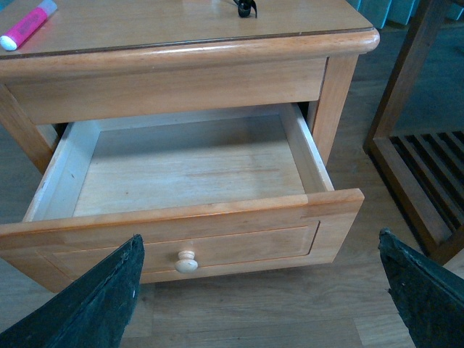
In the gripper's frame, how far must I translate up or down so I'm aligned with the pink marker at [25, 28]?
0.054 meters up
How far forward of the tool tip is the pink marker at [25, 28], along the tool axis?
approx. 0.291 meters
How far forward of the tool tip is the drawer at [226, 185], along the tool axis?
approx. 0.305 meters
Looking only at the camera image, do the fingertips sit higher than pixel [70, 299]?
yes
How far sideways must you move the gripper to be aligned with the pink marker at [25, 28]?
0.246 meters left
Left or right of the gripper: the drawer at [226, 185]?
left
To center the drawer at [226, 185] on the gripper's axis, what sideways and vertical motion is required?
0.019 meters left; 0.164 meters down
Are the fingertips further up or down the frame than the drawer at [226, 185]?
down
